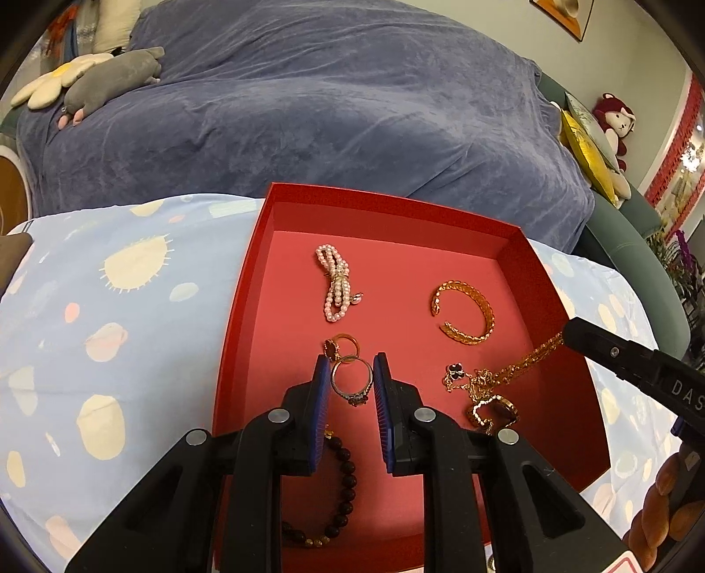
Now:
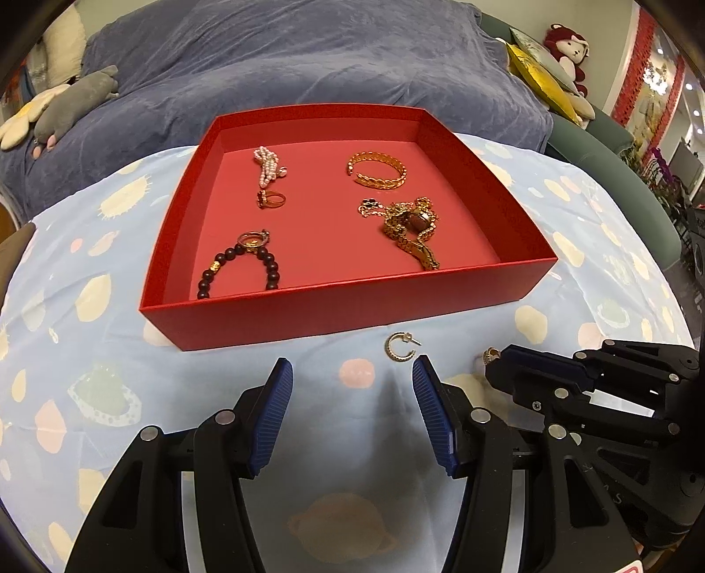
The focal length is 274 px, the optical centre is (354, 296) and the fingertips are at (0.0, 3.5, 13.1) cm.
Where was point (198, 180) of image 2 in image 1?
[250, 290]
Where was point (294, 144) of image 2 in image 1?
[364, 240]
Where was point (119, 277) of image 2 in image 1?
[132, 416]
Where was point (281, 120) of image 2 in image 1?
[353, 209]
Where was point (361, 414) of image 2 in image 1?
out of view
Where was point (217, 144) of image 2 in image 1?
[269, 223]
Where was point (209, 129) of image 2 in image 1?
[264, 198]
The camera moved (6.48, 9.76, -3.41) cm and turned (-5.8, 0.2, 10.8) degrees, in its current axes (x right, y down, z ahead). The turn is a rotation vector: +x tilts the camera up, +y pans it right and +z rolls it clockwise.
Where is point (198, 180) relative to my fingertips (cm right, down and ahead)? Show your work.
Same point in image 1: (250, 290)
Lens distortion: too large to triangulate
Estimated depth ≈ 18.4 cm
Right of the camera ≈ -12.8 cm
Down from the camera ≈ -9.5 cm
From the fingertips = (right, down, depth) - fingertips = (-12.8, -9.5, 18.4) - (0.0, 3.5, 13.1) = (-12.8, -13.0, 5.3) cm
Between the fingers? no
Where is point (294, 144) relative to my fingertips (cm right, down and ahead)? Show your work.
Same point in image 1: (364, 240)
Lens distortion: too large to triangulate
Estimated depth ≈ 27.2 cm
Right of the camera ≈ -6.8 cm
Down from the camera ≈ -17.4 cm
From the fingertips = (right, down, depth) - fingertips = (-6.8, -17.4, 27.2) - (0.0, 3.5, 13.1) = (-6.8, -20.9, 14.1) cm
Between the fingers? no
